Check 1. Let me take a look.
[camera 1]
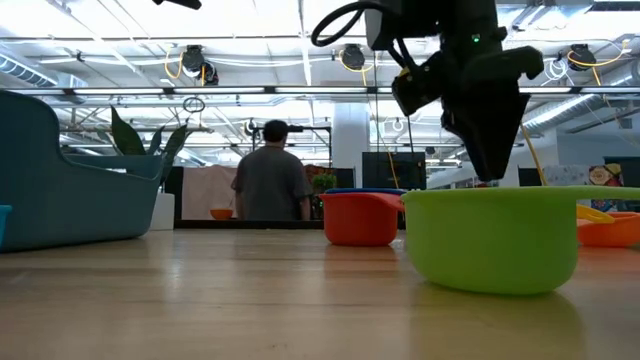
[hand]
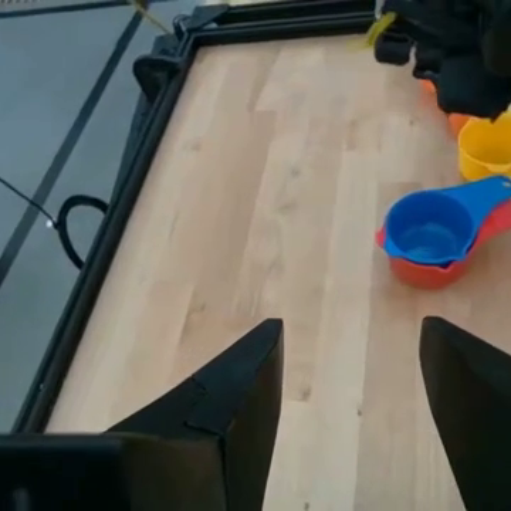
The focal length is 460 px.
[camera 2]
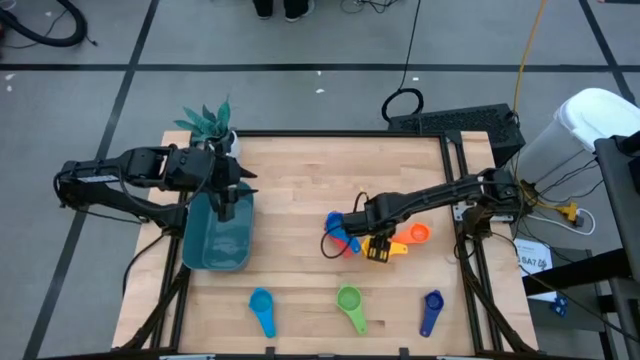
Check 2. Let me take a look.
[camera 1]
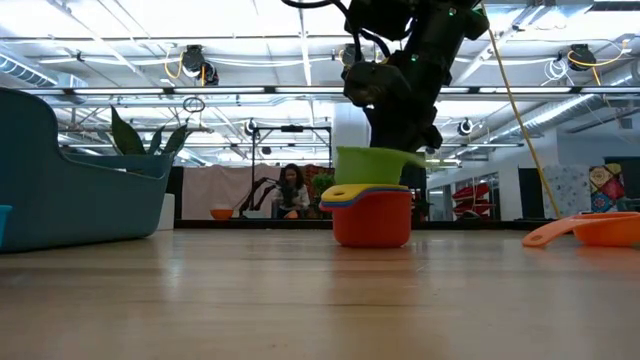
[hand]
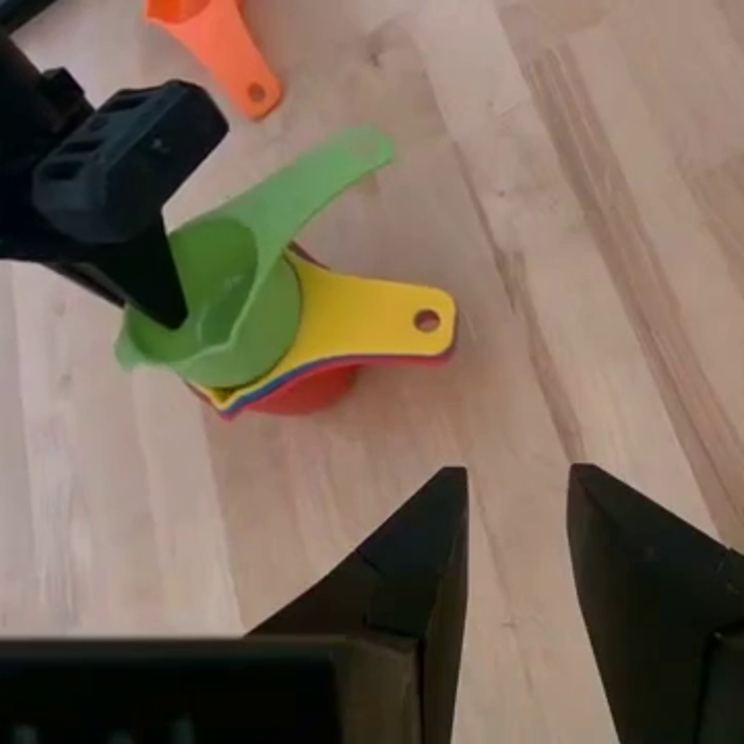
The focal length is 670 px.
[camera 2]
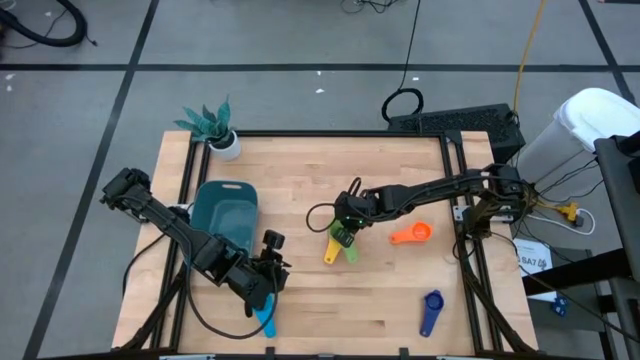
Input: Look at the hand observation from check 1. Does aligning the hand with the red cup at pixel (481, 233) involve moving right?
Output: yep
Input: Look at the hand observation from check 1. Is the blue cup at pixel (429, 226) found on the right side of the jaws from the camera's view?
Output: yep
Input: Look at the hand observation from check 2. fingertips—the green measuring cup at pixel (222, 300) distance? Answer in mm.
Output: Distance is 212 mm.
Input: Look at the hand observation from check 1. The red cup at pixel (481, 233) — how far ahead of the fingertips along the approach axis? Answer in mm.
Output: Looks like 295 mm.
